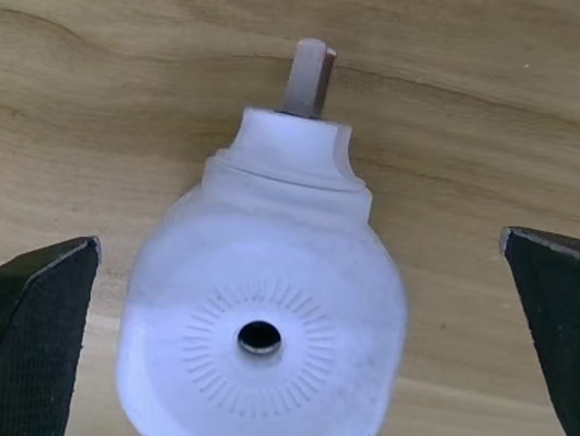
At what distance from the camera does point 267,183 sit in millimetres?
98

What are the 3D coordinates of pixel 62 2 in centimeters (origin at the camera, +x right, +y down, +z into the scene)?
(-5.8, -5.5, 14.3)

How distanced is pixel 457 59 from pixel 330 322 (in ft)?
0.269

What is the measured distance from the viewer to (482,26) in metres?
0.147

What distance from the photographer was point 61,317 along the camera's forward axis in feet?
0.275

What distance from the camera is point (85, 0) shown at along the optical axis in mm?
143

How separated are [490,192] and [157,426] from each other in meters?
0.102

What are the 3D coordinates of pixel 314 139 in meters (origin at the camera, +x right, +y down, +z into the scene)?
(0.004, -0.014, 0.103)

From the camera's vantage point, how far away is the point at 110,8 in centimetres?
14.4

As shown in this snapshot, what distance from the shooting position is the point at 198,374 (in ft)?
0.332

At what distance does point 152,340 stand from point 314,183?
4.0 cm

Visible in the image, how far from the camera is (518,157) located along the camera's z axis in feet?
0.508

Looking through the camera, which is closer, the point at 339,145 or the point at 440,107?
the point at 339,145

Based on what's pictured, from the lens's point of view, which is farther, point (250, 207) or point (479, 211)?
point (479, 211)

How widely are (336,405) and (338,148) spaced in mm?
44

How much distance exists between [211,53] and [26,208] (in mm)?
65

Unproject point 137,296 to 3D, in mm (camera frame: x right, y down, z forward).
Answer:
(-27, 14, 103)

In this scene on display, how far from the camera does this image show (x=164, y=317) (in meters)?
0.102

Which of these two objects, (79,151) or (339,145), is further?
(79,151)

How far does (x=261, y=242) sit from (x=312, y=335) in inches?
0.76

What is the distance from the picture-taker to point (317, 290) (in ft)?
0.325
